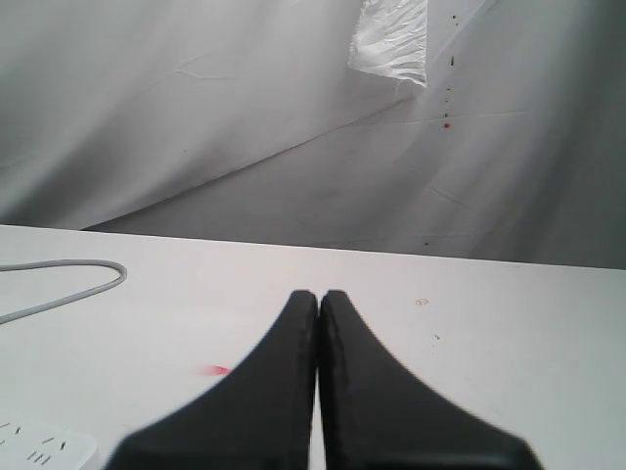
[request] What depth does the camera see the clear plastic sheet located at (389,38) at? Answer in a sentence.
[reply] The clear plastic sheet located at (389,38) lies at roughly 81.0 cm from the camera.
